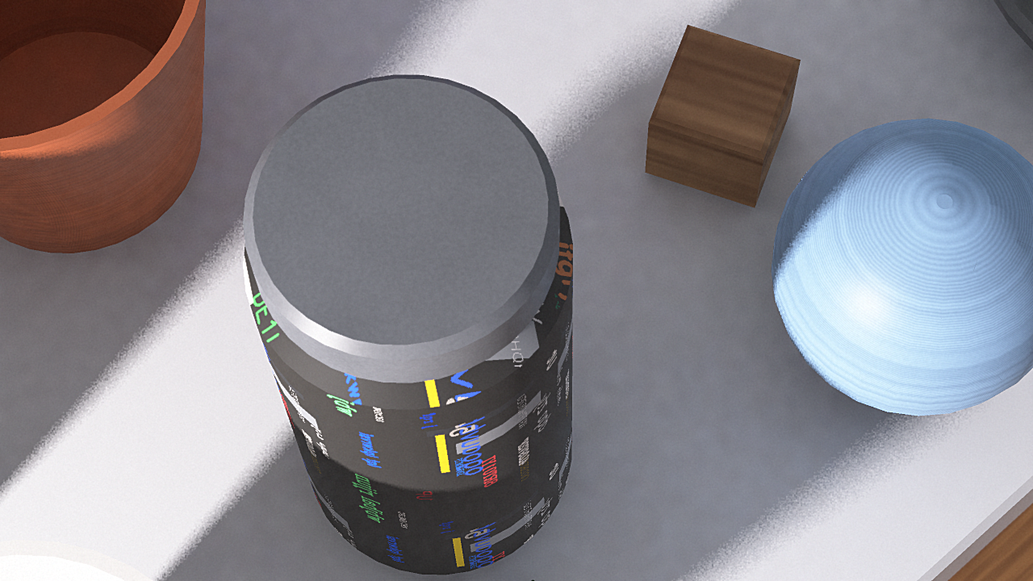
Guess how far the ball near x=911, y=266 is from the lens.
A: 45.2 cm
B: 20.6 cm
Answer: A
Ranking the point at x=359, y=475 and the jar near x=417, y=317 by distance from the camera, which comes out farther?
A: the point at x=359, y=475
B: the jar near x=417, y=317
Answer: A
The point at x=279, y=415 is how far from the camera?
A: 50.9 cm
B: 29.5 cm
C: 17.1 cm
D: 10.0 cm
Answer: A
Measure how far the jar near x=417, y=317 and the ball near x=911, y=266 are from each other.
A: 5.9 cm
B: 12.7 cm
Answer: B
